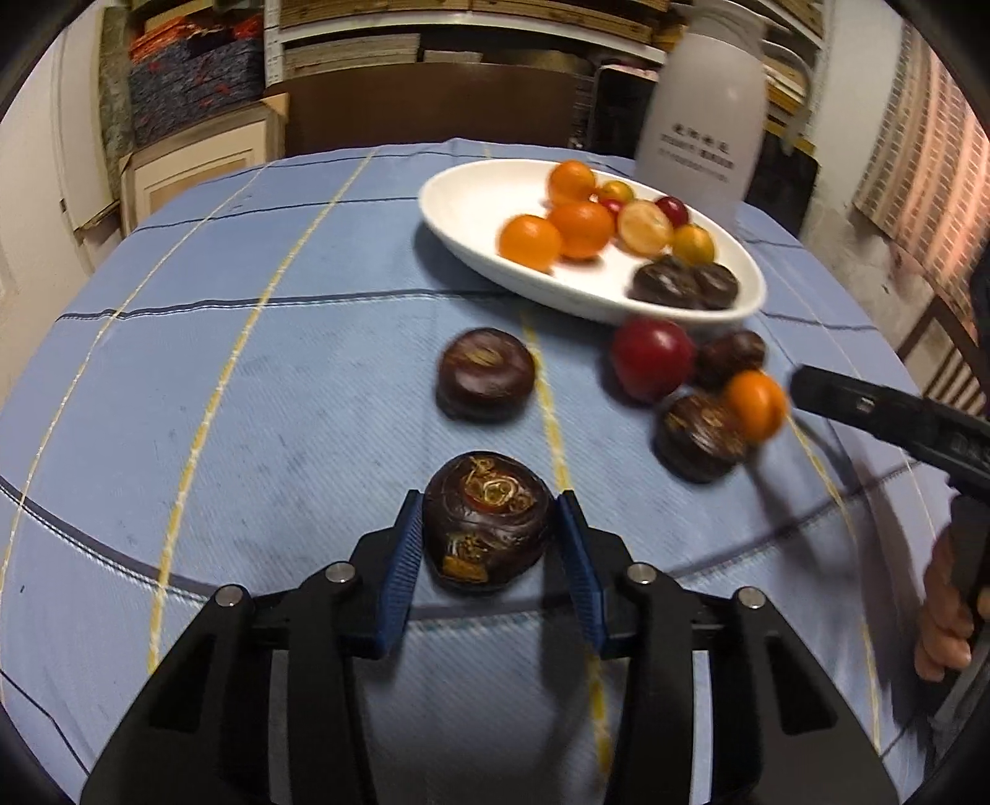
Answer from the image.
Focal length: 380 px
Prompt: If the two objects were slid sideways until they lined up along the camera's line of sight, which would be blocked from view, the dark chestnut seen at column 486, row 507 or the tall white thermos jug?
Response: The tall white thermos jug.

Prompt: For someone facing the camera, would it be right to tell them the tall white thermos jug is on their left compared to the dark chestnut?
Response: Yes.

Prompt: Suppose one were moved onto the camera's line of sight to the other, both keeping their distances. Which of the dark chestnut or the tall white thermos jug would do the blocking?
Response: The dark chestnut.

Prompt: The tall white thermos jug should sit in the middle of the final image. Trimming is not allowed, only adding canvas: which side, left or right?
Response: Right.

